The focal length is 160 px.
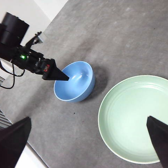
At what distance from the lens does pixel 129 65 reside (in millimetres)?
454

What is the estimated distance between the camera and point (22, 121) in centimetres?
11.3

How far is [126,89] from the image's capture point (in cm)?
41.0

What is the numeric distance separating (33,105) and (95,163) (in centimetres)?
31.8

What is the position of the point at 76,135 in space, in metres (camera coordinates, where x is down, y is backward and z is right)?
(0.140, -0.428, -0.021)

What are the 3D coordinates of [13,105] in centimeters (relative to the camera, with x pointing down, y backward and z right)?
(8.5, -64.8, -28.5)

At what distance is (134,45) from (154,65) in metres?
0.103

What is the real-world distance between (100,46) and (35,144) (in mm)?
386

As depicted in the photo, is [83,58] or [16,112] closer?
[83,58]

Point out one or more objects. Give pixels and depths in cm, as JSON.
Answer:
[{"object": "bowl", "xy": [76, 81], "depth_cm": 52.3}]

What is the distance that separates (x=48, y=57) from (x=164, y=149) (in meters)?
0.652

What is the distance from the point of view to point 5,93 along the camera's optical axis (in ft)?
2.365

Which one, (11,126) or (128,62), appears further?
(128,62)

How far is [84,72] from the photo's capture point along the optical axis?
51.1cm

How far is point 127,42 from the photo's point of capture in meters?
0.502

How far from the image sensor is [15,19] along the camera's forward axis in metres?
0.380

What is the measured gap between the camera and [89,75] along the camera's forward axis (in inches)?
19.07

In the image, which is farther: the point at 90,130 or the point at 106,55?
the point at 106,55
